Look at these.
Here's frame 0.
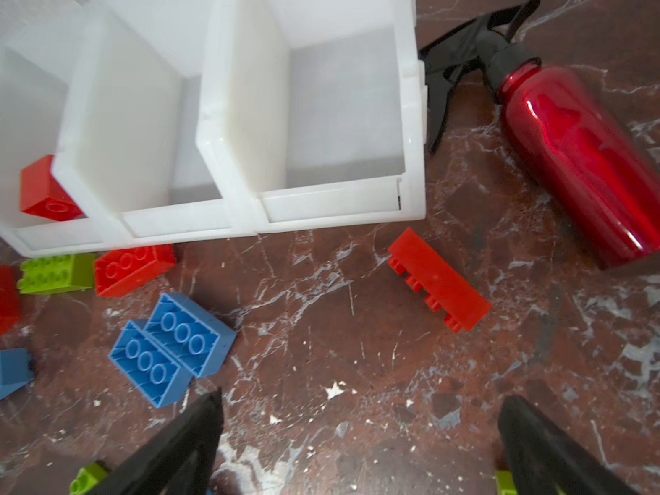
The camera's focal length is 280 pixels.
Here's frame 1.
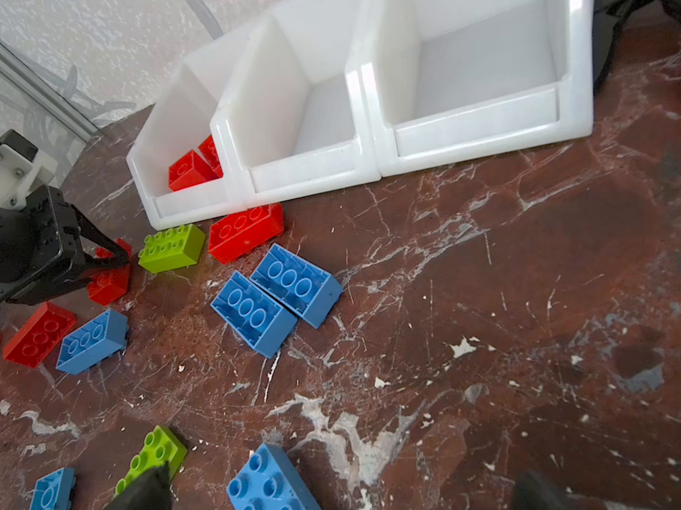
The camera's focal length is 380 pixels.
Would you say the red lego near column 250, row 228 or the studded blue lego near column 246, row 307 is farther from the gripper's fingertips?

the red lego

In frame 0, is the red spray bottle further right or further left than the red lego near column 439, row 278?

right

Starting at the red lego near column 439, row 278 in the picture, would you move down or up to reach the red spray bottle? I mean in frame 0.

up

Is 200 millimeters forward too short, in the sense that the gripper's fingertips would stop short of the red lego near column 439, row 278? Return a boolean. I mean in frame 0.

false

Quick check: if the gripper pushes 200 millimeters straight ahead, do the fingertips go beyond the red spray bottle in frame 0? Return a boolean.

true

